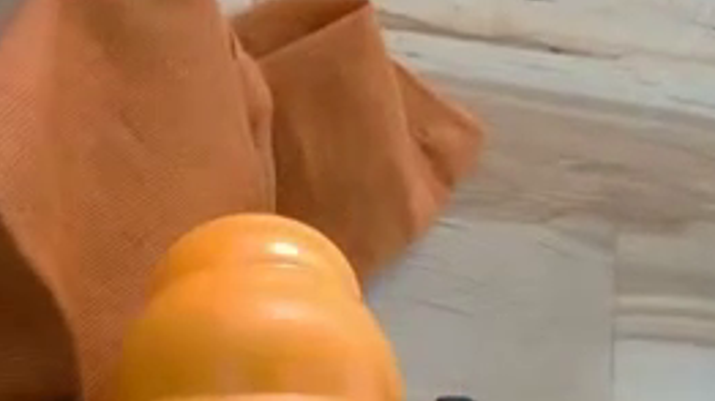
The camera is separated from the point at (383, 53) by 0.201 metres.
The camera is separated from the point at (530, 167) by 0.231 metres.
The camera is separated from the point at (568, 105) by 0.238 metres.
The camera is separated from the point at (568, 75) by 0.240 metres.
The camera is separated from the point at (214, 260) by 0.107 metres.
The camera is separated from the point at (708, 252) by 0.249 metres.
